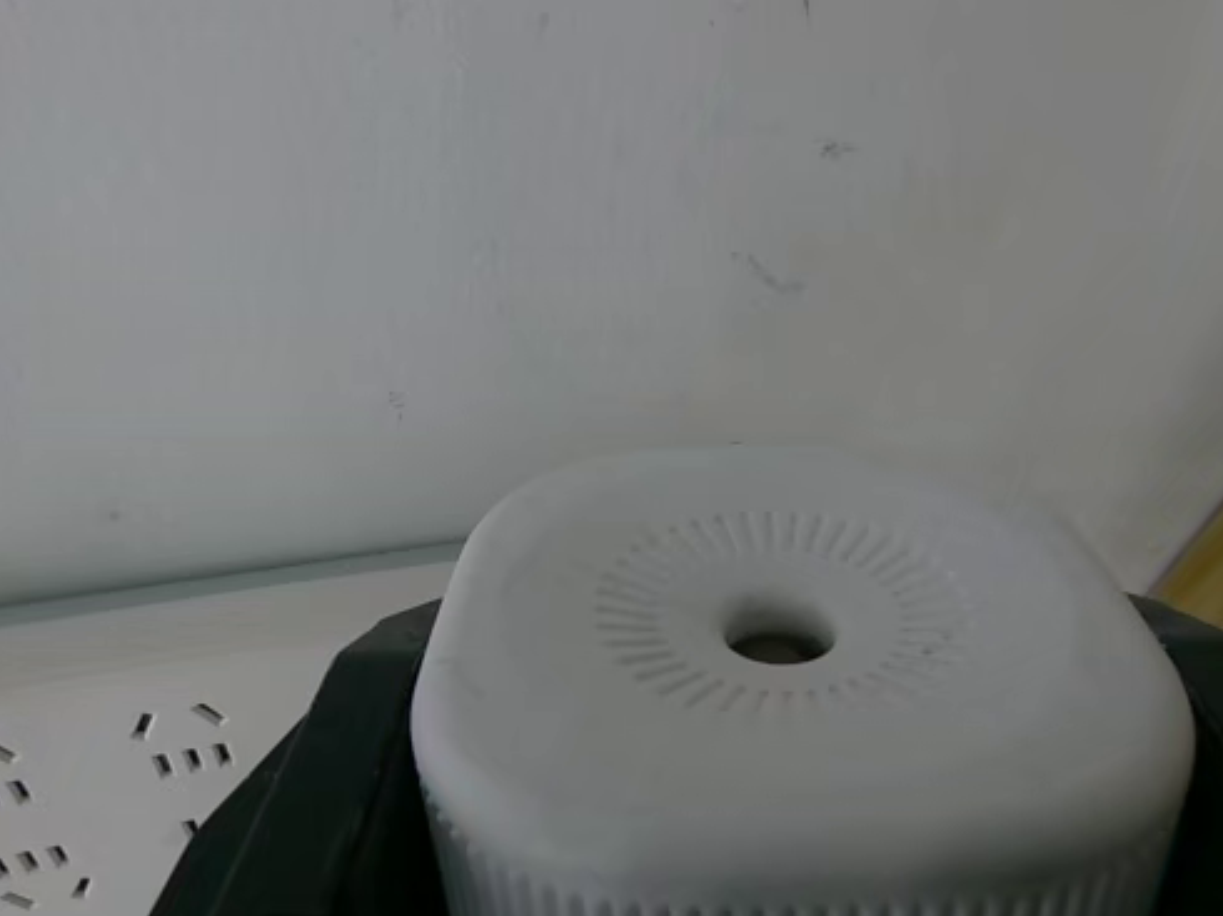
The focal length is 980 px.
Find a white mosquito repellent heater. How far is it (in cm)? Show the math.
Pixel: (804, 742)
Edges: (423, 778), (1186, 778)
Size in pixels = 1186 - 423 = 763 px
True size ≈ 5.1 cm
Distance from the camera = focal length · true size / size in pixels = 980 · 5.1 / 763 = 6.6 cm
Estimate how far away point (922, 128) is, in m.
0.180
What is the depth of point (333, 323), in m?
0.171
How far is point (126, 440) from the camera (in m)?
0.173
